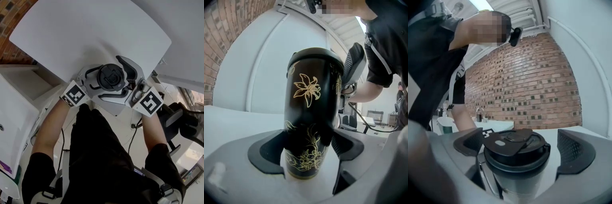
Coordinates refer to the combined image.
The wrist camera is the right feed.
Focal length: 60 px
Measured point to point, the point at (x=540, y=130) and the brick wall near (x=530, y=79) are 0.619 metres apart.
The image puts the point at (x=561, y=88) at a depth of 0.524 metres.
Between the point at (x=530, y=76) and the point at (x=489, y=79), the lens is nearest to the point at (x=530, y=76).
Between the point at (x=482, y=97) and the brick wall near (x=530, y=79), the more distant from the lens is the point at (x=482, y=97).
